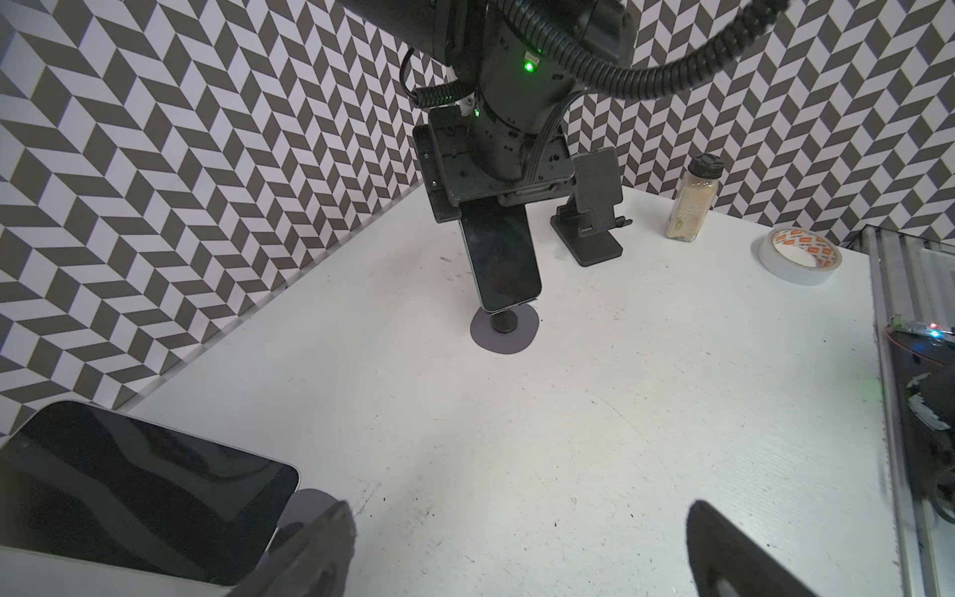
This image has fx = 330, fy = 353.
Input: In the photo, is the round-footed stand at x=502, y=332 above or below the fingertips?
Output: Above.
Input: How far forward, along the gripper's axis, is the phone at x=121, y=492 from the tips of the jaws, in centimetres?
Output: Roughly 8.0 cm.
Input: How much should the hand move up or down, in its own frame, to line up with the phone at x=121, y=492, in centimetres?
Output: Down: 8.5 cm.
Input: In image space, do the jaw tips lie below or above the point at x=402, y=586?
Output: Above.
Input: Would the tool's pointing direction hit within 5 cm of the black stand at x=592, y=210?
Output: Nope.
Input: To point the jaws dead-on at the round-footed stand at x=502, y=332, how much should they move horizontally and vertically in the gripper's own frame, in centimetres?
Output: Left: 1.0 cm / down: 10.2 cm.
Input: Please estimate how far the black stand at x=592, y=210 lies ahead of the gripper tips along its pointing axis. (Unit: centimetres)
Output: Roughly 40.0 cm.
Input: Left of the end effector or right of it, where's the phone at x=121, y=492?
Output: Left.
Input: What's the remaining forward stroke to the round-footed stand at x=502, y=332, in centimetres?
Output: Roughly 30.1 cm.
